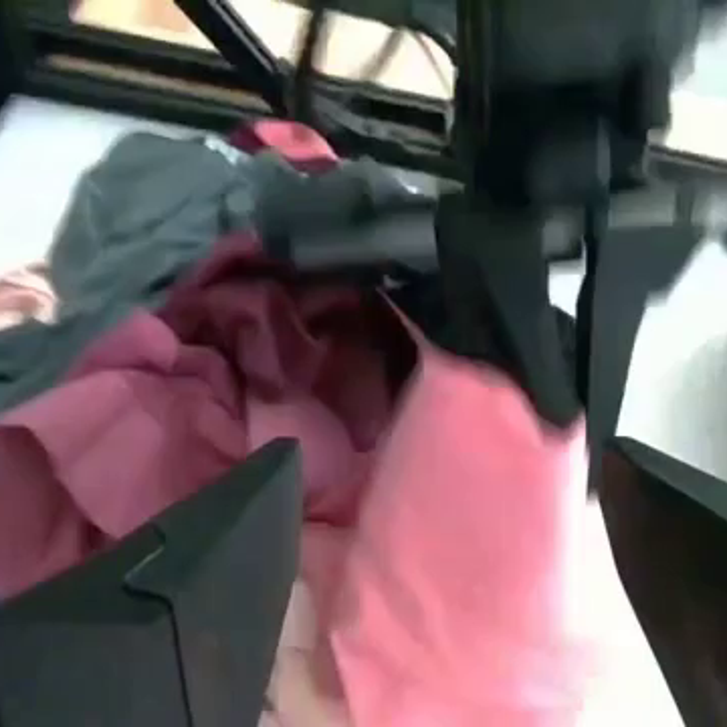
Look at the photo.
- the hanging pink garment located at [463, 513] forward separation from the jaw tips along the tool axis: 6.9 cm
- Hand cam up/down from the gripper axis for the hanging pink garment located at [463, 513]: down
- TCP lateral offset to the hanging pink garment located at [463, 513]: 1.1 cm right
